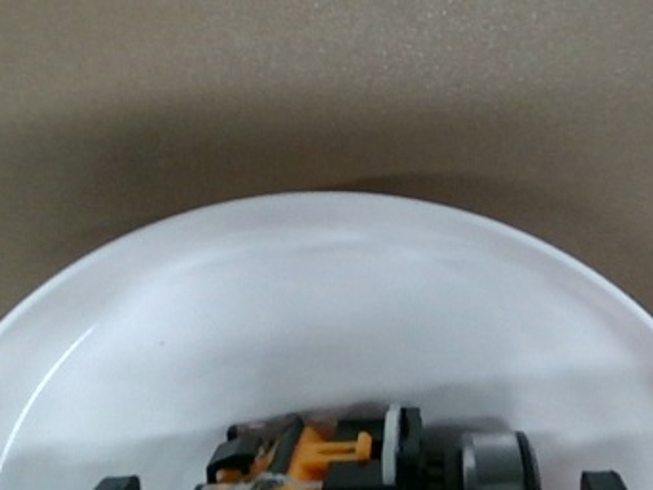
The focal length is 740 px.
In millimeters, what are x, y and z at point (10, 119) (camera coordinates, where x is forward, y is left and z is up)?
(163, 66, 27)

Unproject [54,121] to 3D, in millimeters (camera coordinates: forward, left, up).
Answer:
(163, 57, 26)

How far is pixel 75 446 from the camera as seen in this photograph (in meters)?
0.17

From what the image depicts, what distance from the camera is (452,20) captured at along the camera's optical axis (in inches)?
5.98

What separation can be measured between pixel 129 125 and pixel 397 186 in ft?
0.19

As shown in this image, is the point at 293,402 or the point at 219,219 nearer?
the point at 219,219

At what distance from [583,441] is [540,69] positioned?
0.08 m

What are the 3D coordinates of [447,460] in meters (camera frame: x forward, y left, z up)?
(0.154, -0.025, -0.045)

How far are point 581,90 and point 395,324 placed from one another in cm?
6.4

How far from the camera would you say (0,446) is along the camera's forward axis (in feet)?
0.55

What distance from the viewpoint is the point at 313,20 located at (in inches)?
6.07

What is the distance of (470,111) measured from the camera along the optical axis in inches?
6.13

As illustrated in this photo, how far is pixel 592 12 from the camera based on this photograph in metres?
0.15

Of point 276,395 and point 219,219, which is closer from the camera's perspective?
point 219,219

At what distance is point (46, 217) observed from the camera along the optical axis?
16.7cm

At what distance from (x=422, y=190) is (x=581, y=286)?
40mm

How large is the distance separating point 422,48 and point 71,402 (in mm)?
107

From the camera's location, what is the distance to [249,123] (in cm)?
16.0

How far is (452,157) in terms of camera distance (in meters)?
0.16
